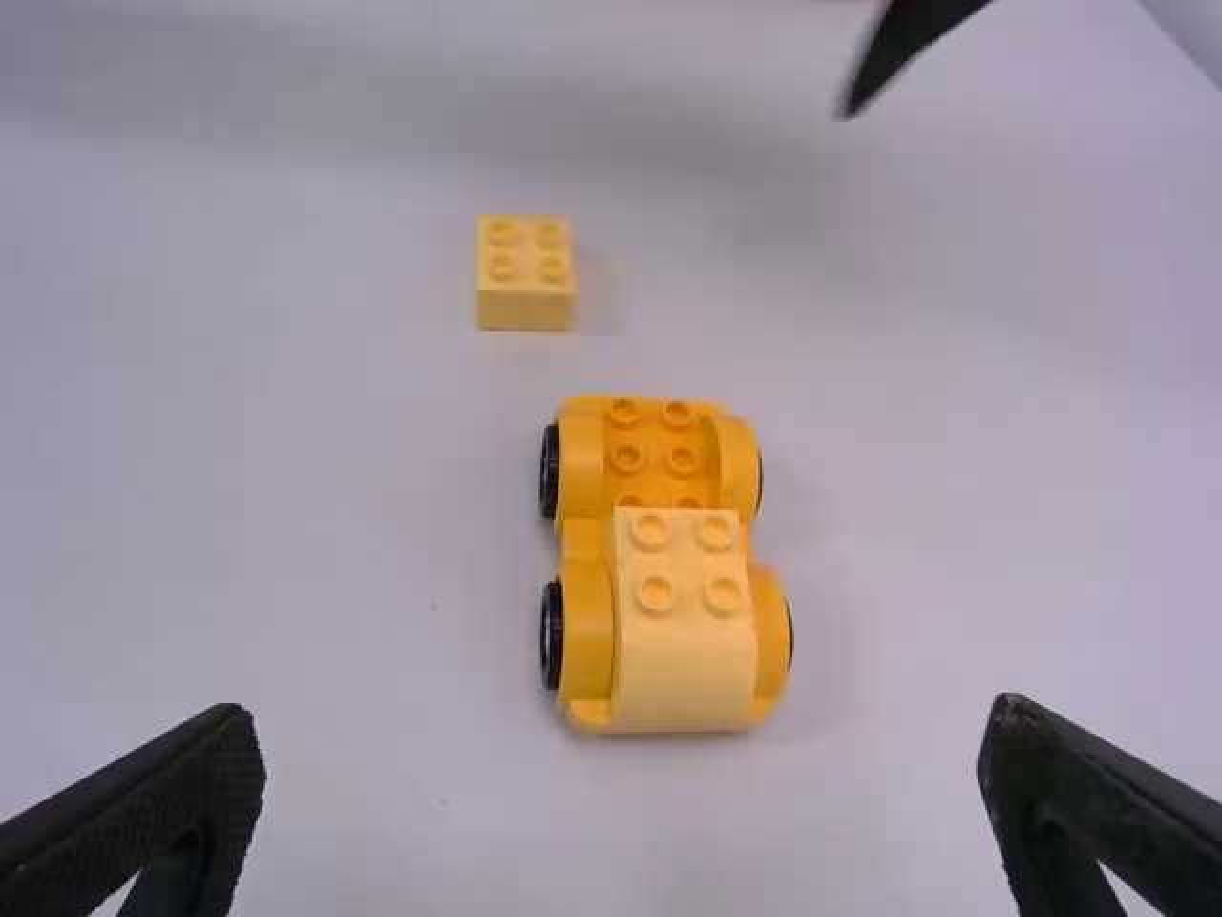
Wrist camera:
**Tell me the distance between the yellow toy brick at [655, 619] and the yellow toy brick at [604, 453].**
2.3 inches

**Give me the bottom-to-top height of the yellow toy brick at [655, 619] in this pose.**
1.7 inches

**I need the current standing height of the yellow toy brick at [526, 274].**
0.9 inches

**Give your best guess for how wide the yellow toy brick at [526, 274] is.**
1.2 inches

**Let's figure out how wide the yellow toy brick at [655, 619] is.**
2.3 inches

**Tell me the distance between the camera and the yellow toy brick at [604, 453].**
8.2 inches

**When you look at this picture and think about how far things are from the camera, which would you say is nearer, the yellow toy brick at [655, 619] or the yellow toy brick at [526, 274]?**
the yellow toy brick at [655, 619]

